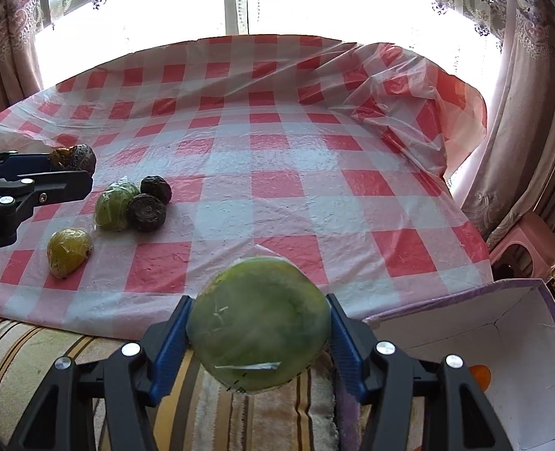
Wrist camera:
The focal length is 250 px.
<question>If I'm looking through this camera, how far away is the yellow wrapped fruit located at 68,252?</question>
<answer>approx. 17.9 cm</answer>
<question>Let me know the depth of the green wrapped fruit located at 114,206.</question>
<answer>approx. 21.5 cm</answer>
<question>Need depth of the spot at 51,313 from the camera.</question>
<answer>approx. 14.9 cm</answer>
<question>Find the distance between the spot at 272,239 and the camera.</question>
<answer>approx. 22.5 cm</answer>
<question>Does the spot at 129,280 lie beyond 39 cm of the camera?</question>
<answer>no</answer>
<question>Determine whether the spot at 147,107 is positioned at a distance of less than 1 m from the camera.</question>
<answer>yes</answer>
